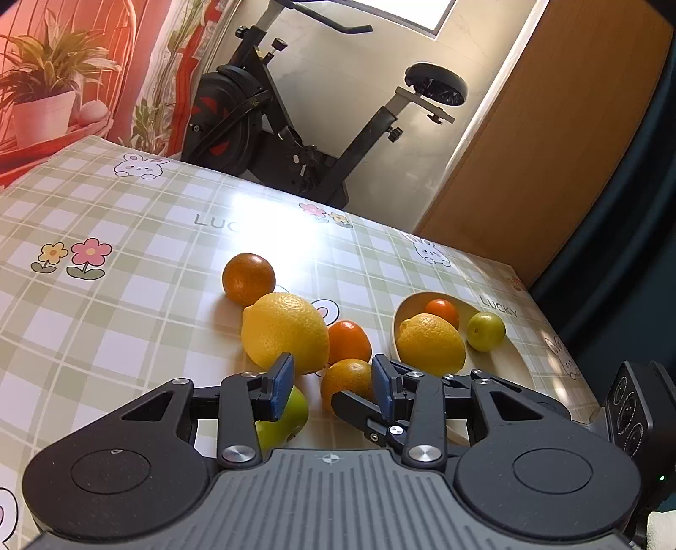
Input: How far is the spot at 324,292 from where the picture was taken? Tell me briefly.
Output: The spot at 324,292 sits about 12.3 inches away.
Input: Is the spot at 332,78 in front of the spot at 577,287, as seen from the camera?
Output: no
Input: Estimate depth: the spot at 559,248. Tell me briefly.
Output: That's 23.0 inches.
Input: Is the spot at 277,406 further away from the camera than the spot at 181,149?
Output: no
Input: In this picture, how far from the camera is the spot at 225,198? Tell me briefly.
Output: It's about 14.6 inches away.
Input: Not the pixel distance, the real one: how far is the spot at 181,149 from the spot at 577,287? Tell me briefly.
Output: It's about 51.7 inches.
